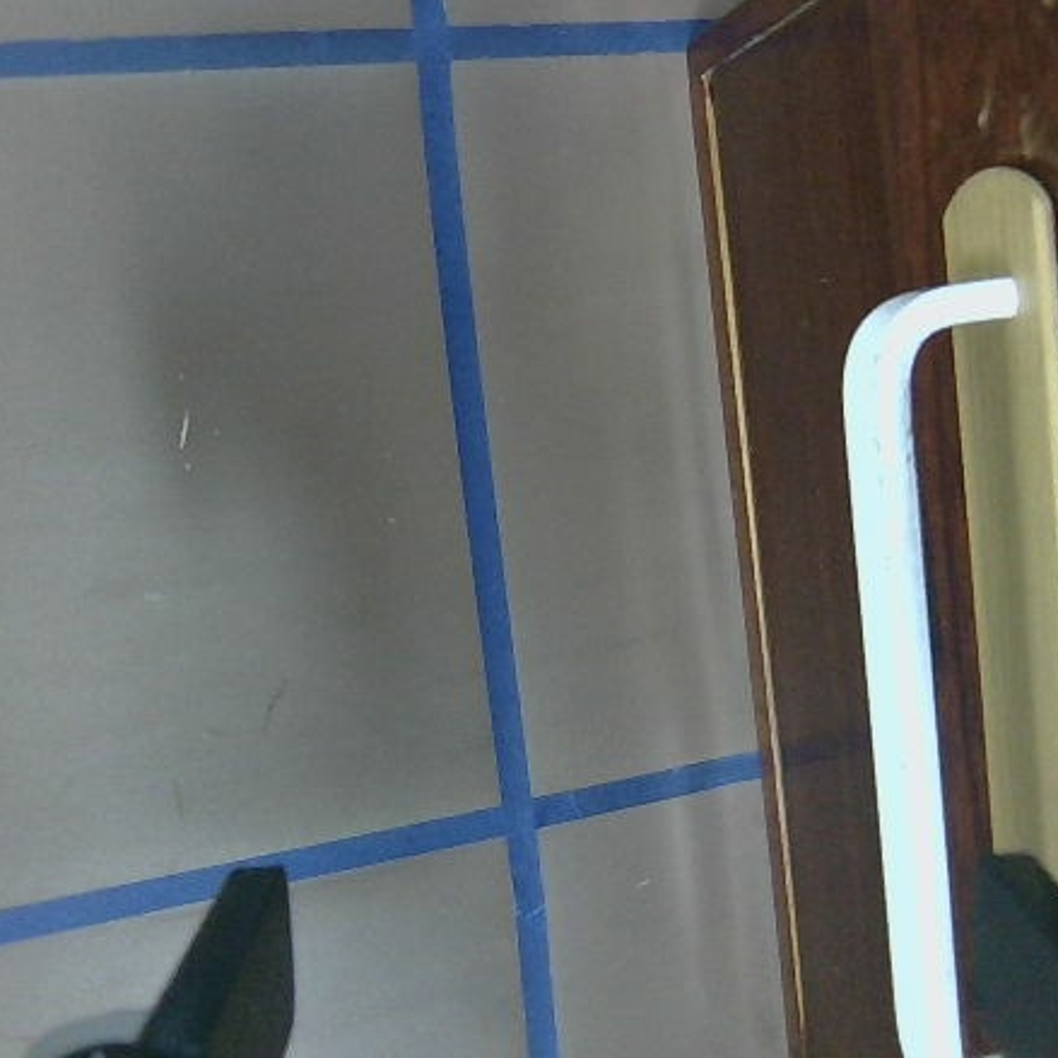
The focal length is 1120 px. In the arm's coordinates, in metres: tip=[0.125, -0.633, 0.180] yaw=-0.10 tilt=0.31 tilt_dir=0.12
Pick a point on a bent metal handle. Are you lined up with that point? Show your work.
Bent metal handle: pixel (880, 357)
Going straight down, the gripper lands at: (394, 648)
Error right in the picture ≈ 0.067 m
Error up in the picture ≈ 0.078 m
Picture right, in the arm's axes = (cos(yaw), sin(yaw)) = (cos(-0.10), sin(-0.10)) = (0.995, -0.100)
Picture up, in the arm's axes = (-sin(yaw), cos(yaw)) = (0.100, 0.995)
Move = error right · picture right + error up · picture up = 0.067 · (0.995, -0.100) + 0.078 · (0.100, 0.995) = (0.074, 0.071) m
New position = tip + move = (0.125, -0.633) + (0.074, 0.071) = (0.199, -0.562) m
Length of the move = √(0.074² + 0.071²) = 0.103 m
Lined up (within 0.02 m)? 0.103 ≥ 0.02, so no
